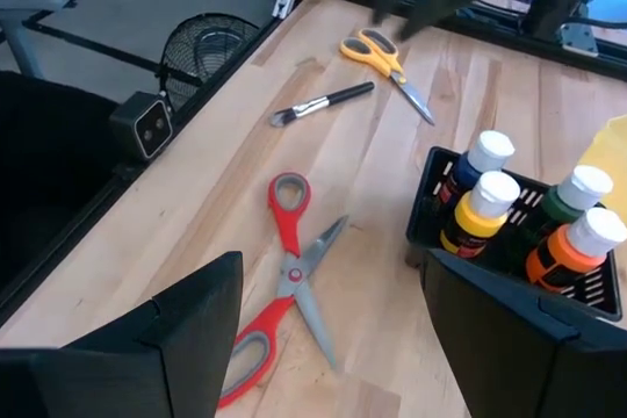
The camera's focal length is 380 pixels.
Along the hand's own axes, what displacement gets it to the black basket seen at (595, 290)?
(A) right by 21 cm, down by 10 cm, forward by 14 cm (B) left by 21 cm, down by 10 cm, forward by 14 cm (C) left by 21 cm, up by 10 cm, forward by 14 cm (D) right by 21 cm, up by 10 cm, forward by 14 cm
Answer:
(A) right by 21 cm, down by 10 cm, forward by 14 cm
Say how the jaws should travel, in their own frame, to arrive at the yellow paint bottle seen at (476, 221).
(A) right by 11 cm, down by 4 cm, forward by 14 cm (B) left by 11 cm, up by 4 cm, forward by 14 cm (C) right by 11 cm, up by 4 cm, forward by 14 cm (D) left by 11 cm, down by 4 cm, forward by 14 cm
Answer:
(A) right by 11 cm, down by 4 cm, forward by 14 cm
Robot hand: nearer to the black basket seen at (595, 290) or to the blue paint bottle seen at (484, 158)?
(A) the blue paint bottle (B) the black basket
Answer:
(A) the blue paint bottle
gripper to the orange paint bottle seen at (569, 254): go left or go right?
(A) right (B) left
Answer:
(A) right
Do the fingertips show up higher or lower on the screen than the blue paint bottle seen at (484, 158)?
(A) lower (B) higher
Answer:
(A) lower
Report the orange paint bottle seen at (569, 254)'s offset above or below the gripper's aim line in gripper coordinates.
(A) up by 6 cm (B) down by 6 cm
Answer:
(B) down by 6 cm
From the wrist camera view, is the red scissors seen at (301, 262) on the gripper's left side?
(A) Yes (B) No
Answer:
(A) Yes
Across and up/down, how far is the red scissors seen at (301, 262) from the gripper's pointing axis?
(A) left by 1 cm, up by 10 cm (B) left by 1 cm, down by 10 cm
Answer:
(B) left by 1 cm, down by 10 cm
